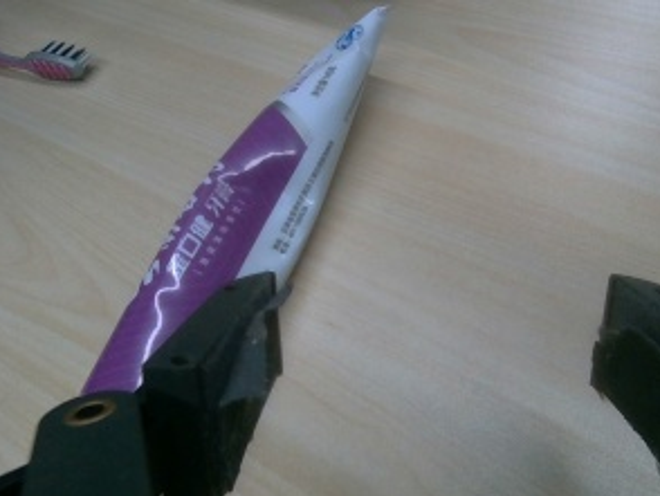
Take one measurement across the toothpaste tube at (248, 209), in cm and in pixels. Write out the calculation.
Physical span ≈ 3.6 cm
Edge pixels: (202, 181), (304, 243)
Span in pixels = √((304 − 202)² + (243 − 181)²) = 119 px
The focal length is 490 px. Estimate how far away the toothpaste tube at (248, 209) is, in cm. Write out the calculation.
Depth = focal length × physical span / span in pixels = 490 × 3.6 / 119 = 14.8 cm
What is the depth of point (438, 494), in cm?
12.5
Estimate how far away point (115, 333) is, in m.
0.128
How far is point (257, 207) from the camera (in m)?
0.152
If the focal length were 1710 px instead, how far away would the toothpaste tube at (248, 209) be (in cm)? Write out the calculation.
Depth = focal length × physical span / span in pixels = 1710 × 3.6 / 119 = 51.7 cm
